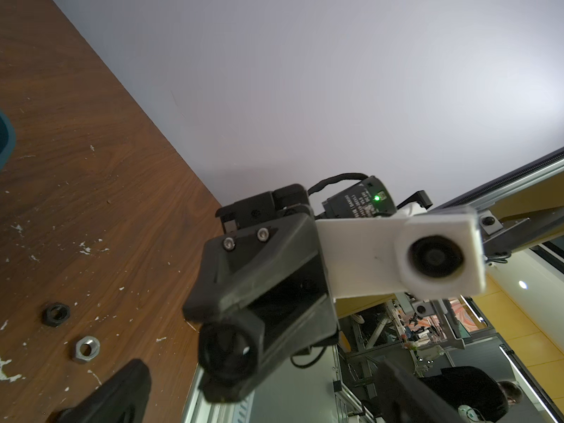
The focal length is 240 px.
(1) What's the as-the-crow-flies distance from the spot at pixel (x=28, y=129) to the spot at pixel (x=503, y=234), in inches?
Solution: 36.6 in
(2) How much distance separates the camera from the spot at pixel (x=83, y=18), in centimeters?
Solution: 52.8 cm
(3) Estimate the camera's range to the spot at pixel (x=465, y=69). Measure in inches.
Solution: 21.2 in
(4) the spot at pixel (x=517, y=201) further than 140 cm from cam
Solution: no
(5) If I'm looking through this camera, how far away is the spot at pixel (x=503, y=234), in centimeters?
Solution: 60.6 cm
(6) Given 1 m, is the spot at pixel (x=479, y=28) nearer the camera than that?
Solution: yes
